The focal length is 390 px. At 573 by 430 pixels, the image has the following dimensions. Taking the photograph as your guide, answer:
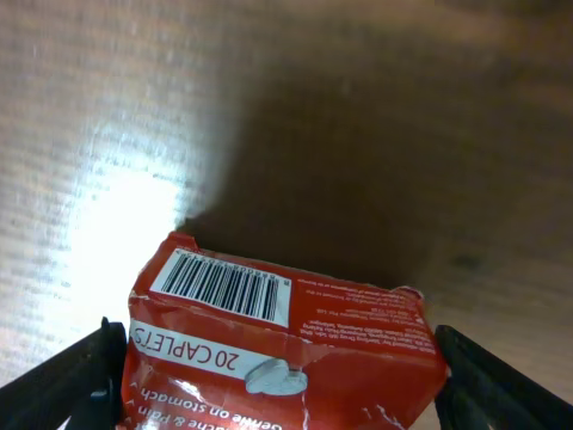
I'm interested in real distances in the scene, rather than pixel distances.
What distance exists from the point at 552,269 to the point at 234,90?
98mm

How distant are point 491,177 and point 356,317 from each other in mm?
52

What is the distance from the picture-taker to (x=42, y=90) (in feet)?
0.320

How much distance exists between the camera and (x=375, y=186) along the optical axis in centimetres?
10.2

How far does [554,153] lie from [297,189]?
0.065m

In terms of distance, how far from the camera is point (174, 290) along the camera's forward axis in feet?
0.261

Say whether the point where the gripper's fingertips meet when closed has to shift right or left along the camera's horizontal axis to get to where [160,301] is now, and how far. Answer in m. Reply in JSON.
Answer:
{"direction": "left", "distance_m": 0.023}

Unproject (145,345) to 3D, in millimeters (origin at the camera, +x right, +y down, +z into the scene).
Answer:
(-27, 25, 74)

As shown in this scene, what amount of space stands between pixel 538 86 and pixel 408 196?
0.129 ft

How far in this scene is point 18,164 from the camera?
104 millimetres

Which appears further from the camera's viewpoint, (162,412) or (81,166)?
(81,166)

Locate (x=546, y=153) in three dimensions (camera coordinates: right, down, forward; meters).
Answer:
(0.065, -0.015, 0.098)

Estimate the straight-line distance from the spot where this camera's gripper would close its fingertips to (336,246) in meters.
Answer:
0.033

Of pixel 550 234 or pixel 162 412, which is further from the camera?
pixel 550 234

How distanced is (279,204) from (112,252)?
0.168ft

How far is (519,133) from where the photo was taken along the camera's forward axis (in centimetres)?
9.7

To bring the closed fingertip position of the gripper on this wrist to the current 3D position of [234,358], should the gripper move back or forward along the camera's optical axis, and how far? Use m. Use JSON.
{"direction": "back", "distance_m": 0.021}

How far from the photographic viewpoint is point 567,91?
0.305 feet

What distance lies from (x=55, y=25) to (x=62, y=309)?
0.267 ft

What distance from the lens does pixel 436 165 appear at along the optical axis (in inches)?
3.94

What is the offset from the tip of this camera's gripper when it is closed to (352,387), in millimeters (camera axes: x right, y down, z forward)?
(15, -1, -19)

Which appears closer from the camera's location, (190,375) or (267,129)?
(190,375)

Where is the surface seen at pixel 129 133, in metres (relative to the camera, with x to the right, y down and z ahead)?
(-0.041, -0.021, 0.100)

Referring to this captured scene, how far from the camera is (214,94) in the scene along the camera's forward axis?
0.316 ft

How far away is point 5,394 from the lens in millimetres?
60
